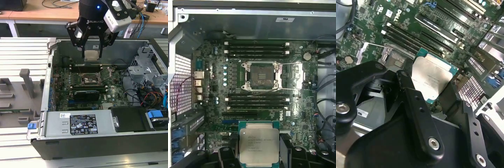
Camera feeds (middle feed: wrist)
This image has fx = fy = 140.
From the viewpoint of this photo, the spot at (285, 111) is 14 in away.
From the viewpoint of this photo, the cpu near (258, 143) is 6 in away.
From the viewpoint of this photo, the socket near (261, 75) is 14 in away.
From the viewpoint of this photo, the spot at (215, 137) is 14 in away.
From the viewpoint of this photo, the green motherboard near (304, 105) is 14 in away.
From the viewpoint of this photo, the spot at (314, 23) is 10 in away.
